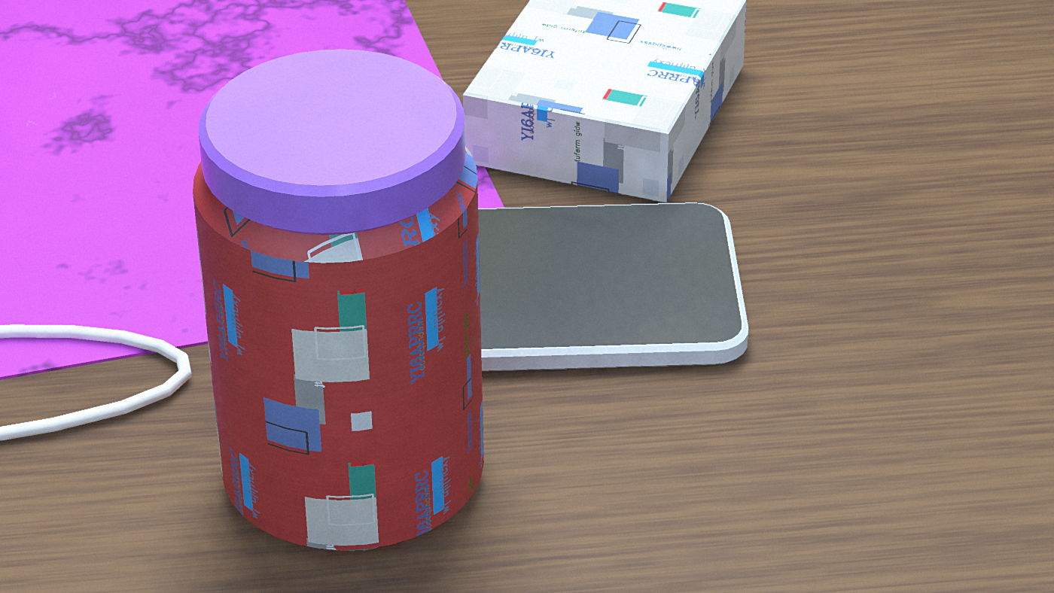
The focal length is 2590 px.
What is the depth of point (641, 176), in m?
0.841
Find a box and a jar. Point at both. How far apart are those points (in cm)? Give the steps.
Box: pixel (605, 91), depth ≈ 84.7 cm
Jar: pixel (342, 297), depth ≈ 65.4 cm
Difference across the image ≈ 9.9 cm
Depth difference = 84.7 - 65.4 = 19.3 cm
Straight-line distance = sqrt(difference across the image^2 + depth difference^2) = sqrt(9.9^2 + 19.3^2) = 21.7 cm
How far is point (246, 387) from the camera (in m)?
0.683
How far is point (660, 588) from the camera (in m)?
0.701
